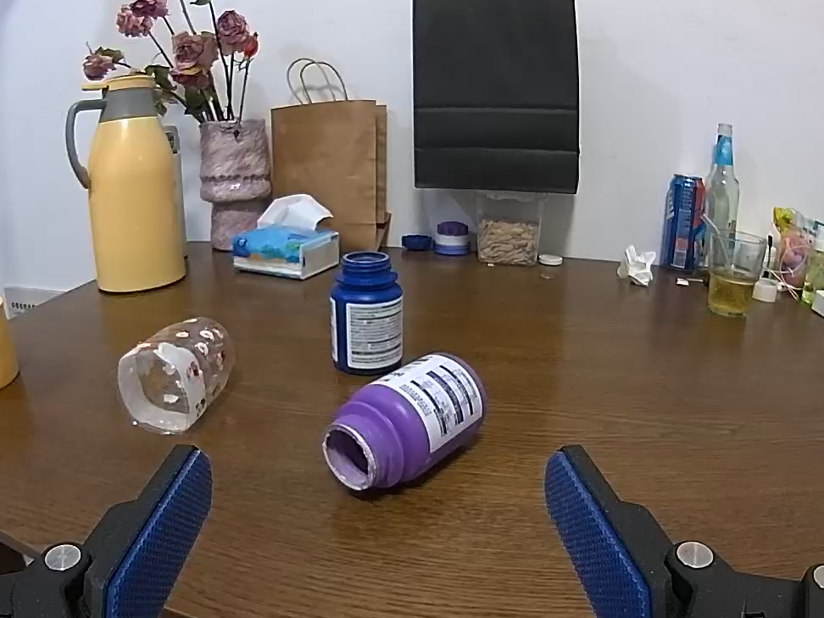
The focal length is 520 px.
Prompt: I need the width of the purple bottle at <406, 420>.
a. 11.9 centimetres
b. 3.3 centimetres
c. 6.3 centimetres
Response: c. 6.3 centimetres

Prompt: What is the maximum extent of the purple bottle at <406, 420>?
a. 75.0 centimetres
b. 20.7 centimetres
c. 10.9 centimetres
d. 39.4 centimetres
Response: c. 10.9 centimetres

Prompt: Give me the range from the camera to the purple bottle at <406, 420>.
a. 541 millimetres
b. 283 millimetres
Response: b. 283 millimetres

